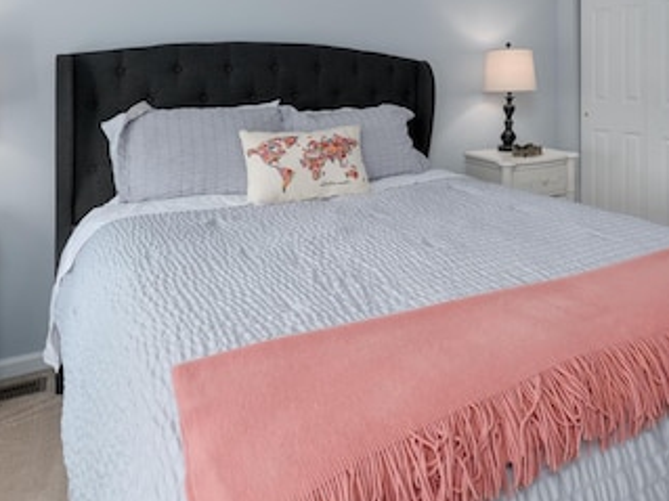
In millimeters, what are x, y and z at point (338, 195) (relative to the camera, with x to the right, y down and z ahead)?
(28, -216, 2566)

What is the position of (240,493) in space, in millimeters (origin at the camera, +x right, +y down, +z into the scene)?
(-103, 286, 834)

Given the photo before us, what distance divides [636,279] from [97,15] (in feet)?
8.13

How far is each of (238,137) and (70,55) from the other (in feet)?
2.41

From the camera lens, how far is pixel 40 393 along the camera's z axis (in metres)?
2.86

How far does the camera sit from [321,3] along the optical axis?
3258 mm

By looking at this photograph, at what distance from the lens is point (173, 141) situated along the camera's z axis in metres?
2.66

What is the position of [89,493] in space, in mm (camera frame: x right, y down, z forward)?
(-400, 408, 1251)

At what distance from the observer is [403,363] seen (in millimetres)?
1050

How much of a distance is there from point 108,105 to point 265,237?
49.3 inches

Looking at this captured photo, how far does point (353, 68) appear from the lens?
3248mm

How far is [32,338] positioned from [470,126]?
2.44 metres

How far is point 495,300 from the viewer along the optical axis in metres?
1.28

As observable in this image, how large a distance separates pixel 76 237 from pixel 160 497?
67.3 inches

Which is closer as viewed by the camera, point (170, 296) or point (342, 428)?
point (342, 428)

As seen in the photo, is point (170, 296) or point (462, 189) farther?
point (462, 189)

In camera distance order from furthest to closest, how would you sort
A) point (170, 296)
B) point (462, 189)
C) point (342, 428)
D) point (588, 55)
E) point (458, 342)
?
point (588, 55) > point (462, 189) > point (170, 296) > point (458, 342) > point (342, 428)

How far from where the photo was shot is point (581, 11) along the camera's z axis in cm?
380

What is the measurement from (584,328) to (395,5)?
2.73 meters

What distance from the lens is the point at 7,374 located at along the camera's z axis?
9.93 ft

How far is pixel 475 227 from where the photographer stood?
1.96 m

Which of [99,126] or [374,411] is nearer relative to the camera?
[374,411]

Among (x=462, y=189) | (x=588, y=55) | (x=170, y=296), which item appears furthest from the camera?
(x=588, y=55)
